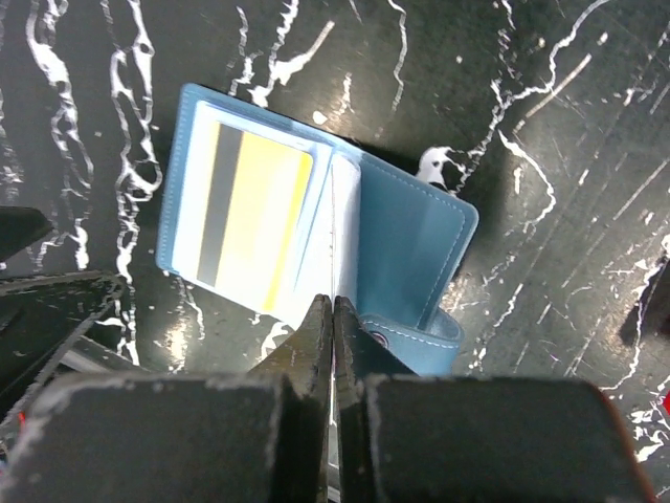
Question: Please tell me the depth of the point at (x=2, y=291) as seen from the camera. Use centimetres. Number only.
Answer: 13.5

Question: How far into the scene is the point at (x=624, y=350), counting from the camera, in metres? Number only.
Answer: 0.181

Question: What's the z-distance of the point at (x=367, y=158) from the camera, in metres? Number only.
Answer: 0.182

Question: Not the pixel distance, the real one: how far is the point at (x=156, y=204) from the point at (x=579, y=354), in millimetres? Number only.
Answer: 231

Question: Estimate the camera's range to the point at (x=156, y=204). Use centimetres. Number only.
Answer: 23.1

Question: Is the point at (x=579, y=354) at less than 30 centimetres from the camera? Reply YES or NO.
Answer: YES

